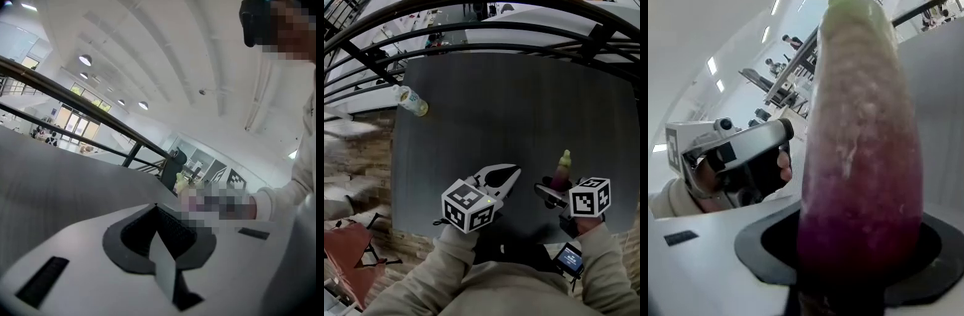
If I'm looking through this camera, how far away is pixel (933, 92)?
A. 126 mm
B. 210 mm
Answer: B.
Give the range difference of pixel (962, 172) relative to pixel (873, 177).
A. 53 mm
B. 19 mm
C. 31 mm
D. 89 mm
Answer: D.
Distance of pixel (723, 154) from the lens?
A. 147 mm
B. 322 mm
Answer: A.
I want to know how far pixel (777, 68) is from pixel (960, 87).
A. 2403 mm
B. 5280 mm
Answer: B.
How far is pixel (717, 158) from pixel (933, 92)?
A. 198 mm
B. 371 mm
Answer: B.
Find the distance between pixel (777, 68) and the camera.
A. 4489 mm
B. 3016 mm
Answer: A.
Please report the distance between the lens and pixel (717, 158).
A. 300 mm
B. 150 mm
C. 1201 mm
D. 601 mm
Answer: B.
Need depth of pixel (960, 87) from the camera.
A. 293 mm
B. 156 mm
Answer: B.
